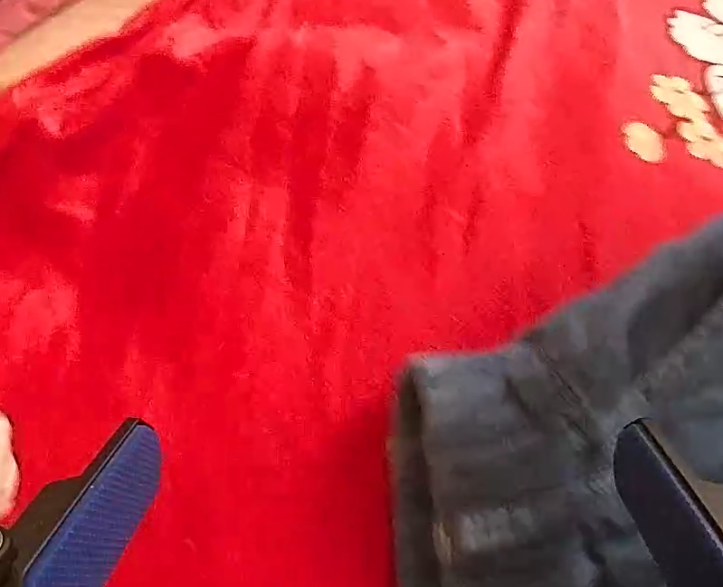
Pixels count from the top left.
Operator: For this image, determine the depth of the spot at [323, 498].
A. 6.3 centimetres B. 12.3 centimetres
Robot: B
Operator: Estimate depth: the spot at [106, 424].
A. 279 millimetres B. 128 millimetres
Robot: B
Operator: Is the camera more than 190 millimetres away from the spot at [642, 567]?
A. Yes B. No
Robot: B
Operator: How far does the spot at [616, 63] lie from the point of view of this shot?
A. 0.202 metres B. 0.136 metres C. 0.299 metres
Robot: A
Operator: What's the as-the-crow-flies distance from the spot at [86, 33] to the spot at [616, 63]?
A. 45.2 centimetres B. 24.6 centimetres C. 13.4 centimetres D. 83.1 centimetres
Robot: B
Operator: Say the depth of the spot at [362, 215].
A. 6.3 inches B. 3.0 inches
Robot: A
